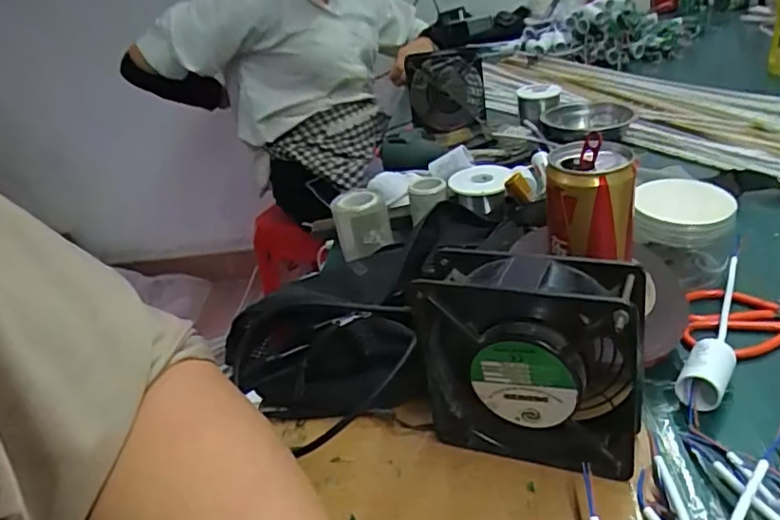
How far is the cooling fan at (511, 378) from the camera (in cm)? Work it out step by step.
Edges: (412, 321), (644, 319)
Physical size ~ 13.3 cm
Size in pixels = sqrt((644 - 412)**2 + (321 - 319)**2) = 232 px
Focal length ~ 580 px
Distance = focal length * physical size / size in pixels = 580 * 13.3 / 232 = 33.2 cm
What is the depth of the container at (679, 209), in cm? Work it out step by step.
Edges: (633, 210), (737, 210)
Physical size ~ 8.5 cm
Size in pixels = 737 - 633 = 104 px
Distance = focal length * physical size / size in pixels = 580 * 8.5 / 104 = 47.4 cm
